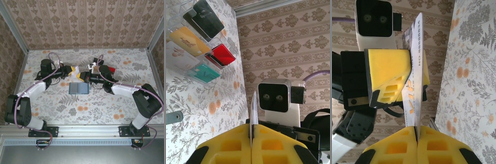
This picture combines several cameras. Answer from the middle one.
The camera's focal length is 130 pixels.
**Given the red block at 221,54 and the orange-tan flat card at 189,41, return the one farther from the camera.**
The red block.

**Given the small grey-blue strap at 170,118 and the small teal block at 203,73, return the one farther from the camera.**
The small teal block.

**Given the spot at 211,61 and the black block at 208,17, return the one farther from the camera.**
The spot at 211,61.

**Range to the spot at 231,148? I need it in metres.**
The spot at 231,148 sits about 0.071 m away.

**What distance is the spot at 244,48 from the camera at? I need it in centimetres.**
Its depth is about 81.4 cm.

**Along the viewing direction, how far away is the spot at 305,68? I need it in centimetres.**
71.1 cm, roughly.

